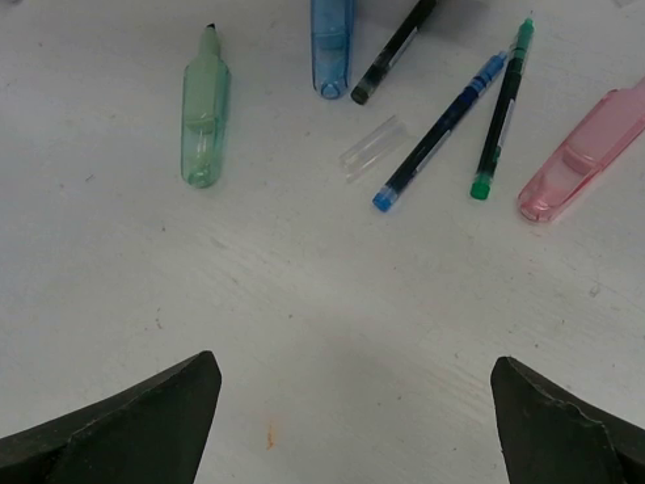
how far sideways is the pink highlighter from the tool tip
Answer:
For the pink highlighter: 13.0 cm to the right.
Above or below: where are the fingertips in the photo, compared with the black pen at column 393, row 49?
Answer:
The fingertips appear below the black pen at column 393, row 49 in the photo.
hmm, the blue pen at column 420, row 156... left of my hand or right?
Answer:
Right, I think.
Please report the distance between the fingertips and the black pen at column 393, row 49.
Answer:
The fingertips are 22.9 cm from the black pen at column 393, row 49.
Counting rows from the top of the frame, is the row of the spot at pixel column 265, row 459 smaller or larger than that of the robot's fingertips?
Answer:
The row number is larger for the spot at pixel column 265, row 459.
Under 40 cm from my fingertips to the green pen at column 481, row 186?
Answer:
yes
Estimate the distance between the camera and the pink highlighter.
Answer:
Looks like 25.8 cm.
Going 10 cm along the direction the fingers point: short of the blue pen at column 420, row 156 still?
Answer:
yes
